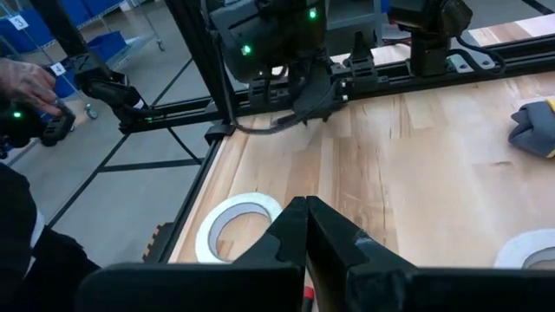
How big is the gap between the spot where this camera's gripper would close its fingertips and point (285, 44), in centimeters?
25.5

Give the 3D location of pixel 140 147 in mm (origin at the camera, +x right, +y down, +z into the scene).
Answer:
(-1207, -86, 2441)

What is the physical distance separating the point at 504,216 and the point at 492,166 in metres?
0.068

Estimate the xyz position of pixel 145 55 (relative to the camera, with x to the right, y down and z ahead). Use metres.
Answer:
(-2.027, -1.542, 4.221)

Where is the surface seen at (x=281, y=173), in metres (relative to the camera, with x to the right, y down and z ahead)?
(0.004, 0.024, 0.410)

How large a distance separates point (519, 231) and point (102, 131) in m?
3.374

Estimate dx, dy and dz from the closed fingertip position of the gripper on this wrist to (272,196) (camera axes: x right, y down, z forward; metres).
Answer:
(-0.019, 0.034, 0.274)

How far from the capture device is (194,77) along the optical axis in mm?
3170

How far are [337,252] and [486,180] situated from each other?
32.8 centimetres

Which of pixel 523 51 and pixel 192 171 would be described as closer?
pixel 523 51

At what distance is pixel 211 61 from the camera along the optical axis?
0.481m

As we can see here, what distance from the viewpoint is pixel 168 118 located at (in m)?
0.601

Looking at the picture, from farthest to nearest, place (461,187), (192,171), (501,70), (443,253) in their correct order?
1. (192,171)
2. (501,70)
3. (461,187)
4. (443,253)

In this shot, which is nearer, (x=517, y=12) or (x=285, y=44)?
(x=285, y=44)

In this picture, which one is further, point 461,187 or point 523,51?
point 523,51

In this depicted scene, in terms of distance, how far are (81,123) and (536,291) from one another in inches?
156.36

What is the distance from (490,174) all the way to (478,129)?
0.265 ft

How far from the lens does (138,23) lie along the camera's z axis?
4554mm

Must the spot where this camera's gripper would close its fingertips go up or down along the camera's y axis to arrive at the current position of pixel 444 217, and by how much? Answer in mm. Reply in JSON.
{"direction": "down", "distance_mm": 45}

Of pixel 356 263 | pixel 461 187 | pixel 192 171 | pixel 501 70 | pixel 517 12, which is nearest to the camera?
pixel 356 263

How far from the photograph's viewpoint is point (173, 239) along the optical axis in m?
0.377

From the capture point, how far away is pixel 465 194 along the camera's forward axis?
30.5 centimetres

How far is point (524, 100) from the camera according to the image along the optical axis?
38.1 centimetres

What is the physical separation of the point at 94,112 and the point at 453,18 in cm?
373.5

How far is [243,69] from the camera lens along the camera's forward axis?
1.019 ft

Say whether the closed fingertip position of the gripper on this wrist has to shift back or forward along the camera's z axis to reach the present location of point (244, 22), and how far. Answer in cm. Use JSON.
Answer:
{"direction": "forward", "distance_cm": 19.0}

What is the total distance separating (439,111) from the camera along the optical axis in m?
0.412
